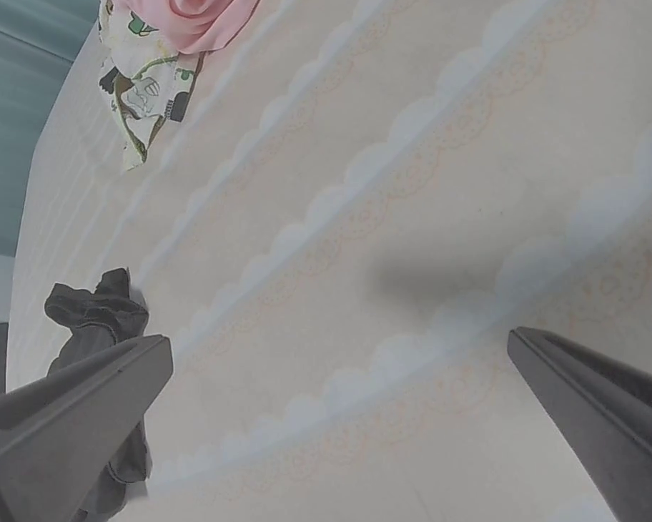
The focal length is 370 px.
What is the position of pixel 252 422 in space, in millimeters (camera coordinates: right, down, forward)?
(-37, 84, 191)

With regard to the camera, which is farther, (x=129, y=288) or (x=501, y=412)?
(x=129, y=288)

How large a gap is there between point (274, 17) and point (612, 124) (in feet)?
0.741

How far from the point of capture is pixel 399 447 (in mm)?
137

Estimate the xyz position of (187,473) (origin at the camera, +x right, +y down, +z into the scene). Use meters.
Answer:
(-0.086, 0.139, 0.226)

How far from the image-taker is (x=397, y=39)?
0.152m

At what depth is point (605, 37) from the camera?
0.303ft

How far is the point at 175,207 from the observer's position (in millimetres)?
274

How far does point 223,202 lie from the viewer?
23.0cm

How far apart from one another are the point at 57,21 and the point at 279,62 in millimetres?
1650

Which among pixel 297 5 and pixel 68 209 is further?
pixel 68 209

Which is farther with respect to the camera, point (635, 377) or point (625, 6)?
point (625, 6)

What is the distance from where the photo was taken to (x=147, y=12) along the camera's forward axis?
240 millimetres

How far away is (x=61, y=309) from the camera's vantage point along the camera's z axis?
0.941ft

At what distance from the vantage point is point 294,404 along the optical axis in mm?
173

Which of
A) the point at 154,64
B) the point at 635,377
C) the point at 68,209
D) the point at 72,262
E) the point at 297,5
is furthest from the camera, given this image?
the point at 68,209

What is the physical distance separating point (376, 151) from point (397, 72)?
3.9cm

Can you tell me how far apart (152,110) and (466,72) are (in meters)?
0.281

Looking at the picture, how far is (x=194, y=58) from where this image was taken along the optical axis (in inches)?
11.02

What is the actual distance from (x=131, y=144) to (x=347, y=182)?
0.274 m

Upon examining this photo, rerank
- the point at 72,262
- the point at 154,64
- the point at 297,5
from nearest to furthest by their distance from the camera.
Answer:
the point at 297,5, the point at 154,64, the point at 72,262

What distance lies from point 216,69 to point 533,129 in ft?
0.816

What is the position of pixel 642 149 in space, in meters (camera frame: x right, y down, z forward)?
(0.097, -0.028, 0.088)
